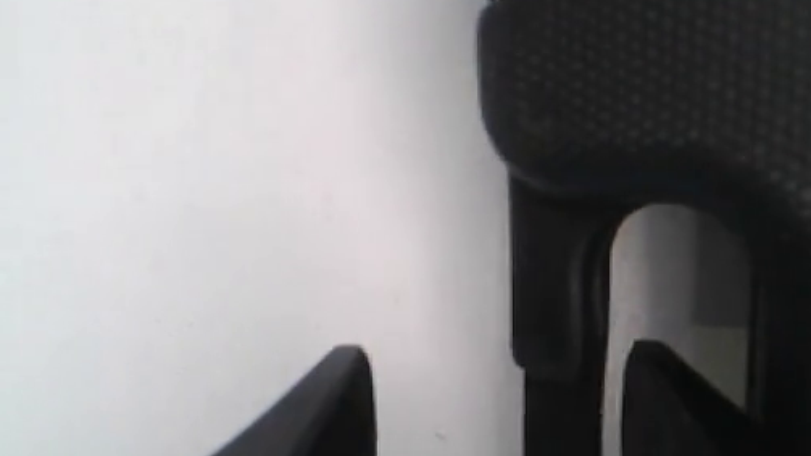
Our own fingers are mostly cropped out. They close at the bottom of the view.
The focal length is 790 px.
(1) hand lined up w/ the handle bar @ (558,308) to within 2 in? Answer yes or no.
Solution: Yes
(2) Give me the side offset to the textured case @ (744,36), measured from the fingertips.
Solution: Right by 2.4 cm
